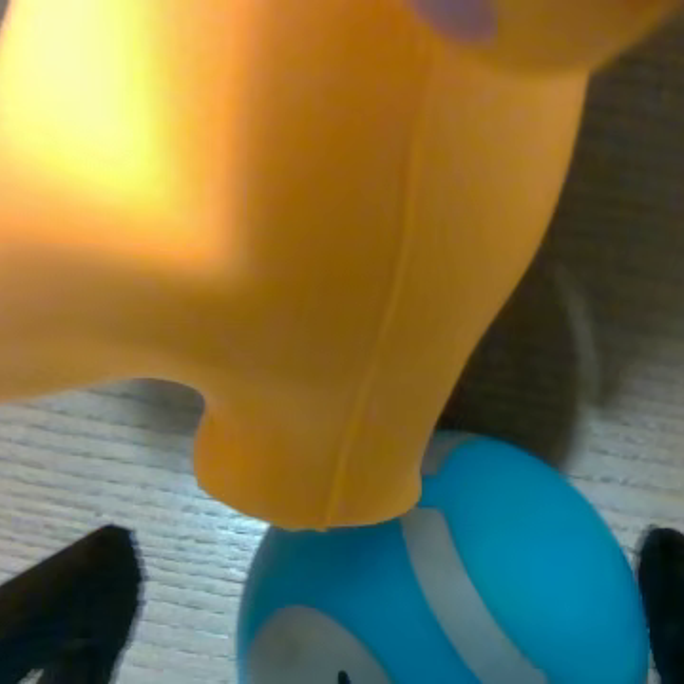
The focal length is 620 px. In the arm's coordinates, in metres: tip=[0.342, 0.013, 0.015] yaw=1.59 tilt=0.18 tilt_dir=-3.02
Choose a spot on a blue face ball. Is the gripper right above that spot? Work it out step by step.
Blue face ball: at (475, 591)
Where the gripper would land: (378, 477)
Error right in the picture ~ 0.012 m
Error up in the picture ~ 0.015 m (measured parallel to the ground, though from here the point appears below the landing spot)
Picture right, in the arm's axes = (cos(yaw), sin(yaw)) = (cos(1.59), sin(1.59)) = (-0.019, 1.000)
Picture up, in the arm's axes = (-sin(yaw), cos(yaw)) = (-1.000, -0.019)
Move = error right * picture right + error up * picture up = 0.012 * (-0.019, 1.000) + 0.015 * (-1.000, -0.019) = (-0.015, 0.012) m
New position = tip + move = (0.342, 0.013) + (-0.015, 0.012) = (0.327, 0.025) m
Length of the move = sqrt((-0.015)**2 + 0.012**2) = 0.019 m
Lined up (within 0.02 m)? 0.019 < 0.02, so yes
